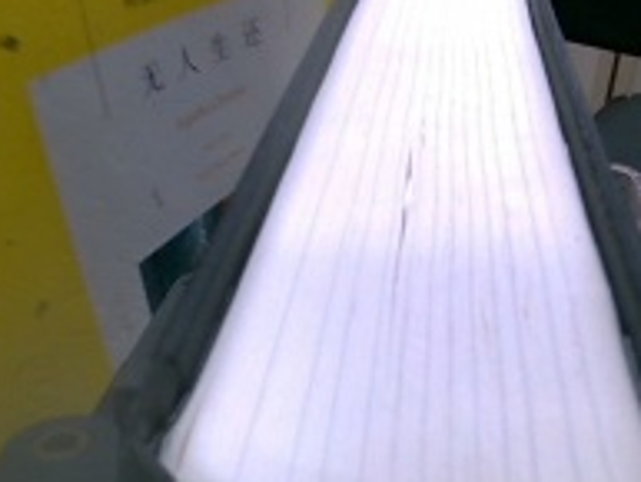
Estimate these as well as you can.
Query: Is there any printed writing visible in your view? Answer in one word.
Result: Yes
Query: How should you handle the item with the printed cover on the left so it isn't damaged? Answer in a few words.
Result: Grip gently, without bending it
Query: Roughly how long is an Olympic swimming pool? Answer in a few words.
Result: 50 metres long
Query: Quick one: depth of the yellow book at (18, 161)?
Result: 127 mm
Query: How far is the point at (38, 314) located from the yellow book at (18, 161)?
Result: 29 mm
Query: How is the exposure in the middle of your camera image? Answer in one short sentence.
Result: The bright white area in the middle is overexposed, especially toward the top.
